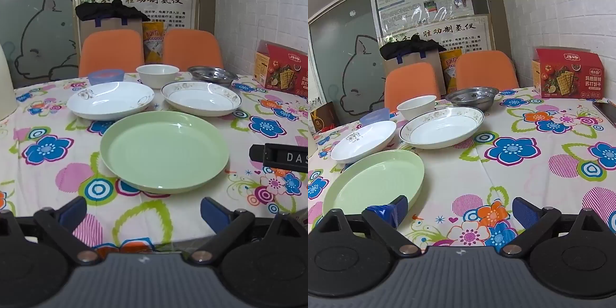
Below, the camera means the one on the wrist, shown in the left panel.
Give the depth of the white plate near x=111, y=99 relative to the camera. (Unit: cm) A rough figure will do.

43 centimetres

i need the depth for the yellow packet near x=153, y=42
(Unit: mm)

1225 millimetres

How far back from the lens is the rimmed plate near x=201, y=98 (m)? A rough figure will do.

0.44 metres

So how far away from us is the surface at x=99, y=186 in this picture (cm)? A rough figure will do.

23 centimetres

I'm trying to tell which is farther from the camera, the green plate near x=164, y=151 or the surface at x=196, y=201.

the green plate near x=164, y=151

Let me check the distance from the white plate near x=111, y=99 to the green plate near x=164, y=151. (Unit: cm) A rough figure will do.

22 centimetres

